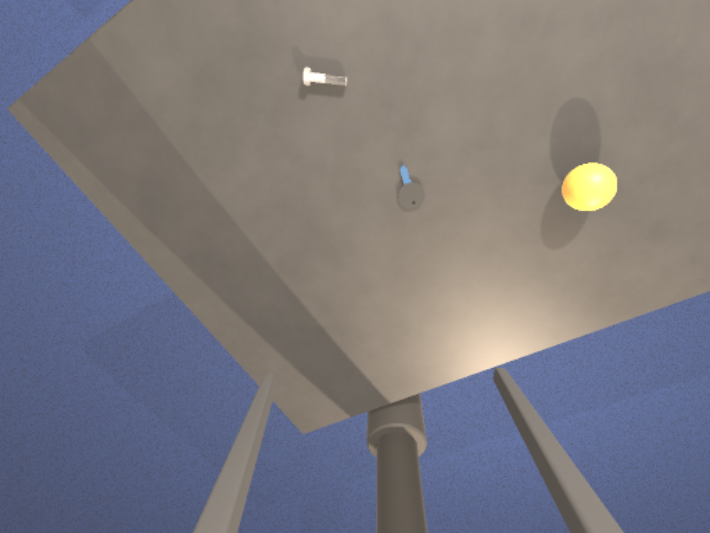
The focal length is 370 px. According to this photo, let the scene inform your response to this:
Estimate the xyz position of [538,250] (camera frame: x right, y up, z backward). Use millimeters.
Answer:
(206, 18, -414)

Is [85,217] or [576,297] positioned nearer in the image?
[576,297]

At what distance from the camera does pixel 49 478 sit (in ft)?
6.924

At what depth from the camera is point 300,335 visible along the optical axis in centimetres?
48.8

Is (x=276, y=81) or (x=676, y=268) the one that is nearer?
(x=276, y=81)

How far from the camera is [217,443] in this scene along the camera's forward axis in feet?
6.185

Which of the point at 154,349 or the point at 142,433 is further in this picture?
the point at 142,433

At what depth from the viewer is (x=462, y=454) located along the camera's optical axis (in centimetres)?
182.6

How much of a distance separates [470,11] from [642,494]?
252.1 centimetres

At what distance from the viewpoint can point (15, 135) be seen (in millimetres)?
1199

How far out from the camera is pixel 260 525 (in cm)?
222.9

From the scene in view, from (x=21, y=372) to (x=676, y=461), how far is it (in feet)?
10.226

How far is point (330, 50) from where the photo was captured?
0.333 meters

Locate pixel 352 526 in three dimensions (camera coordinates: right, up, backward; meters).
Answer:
(-0.012, -1.536, -2.183)

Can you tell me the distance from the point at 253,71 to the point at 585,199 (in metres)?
0.331

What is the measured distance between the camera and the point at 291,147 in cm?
37.5

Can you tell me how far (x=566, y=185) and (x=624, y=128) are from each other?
75mm
